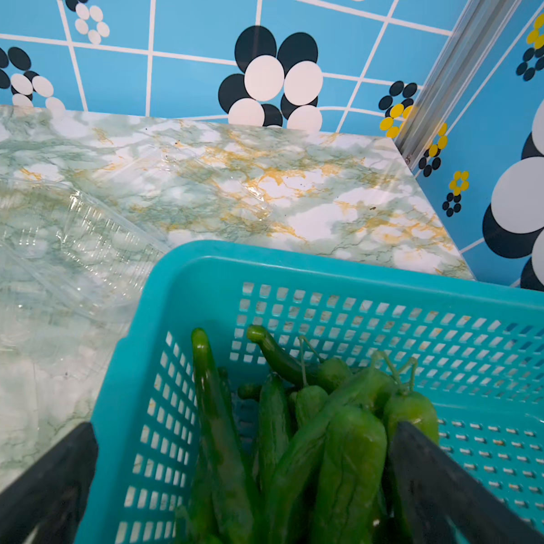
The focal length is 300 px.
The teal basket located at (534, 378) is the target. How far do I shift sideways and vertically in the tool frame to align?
Right 21.8 centimeters / down 8.1 centimeters
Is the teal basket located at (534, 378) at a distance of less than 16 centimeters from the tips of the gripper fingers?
No
